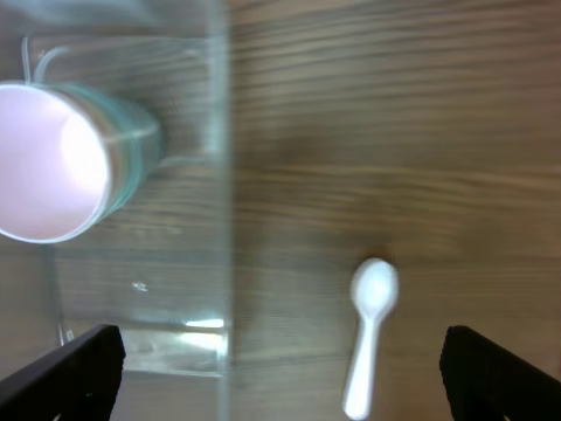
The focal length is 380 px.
Relative to the pale pink cup, is the camera's pointing error a leftward one?
=> no
Pushing the pale pink cup rightward: does that bring it nearer the image centre?
=> yes
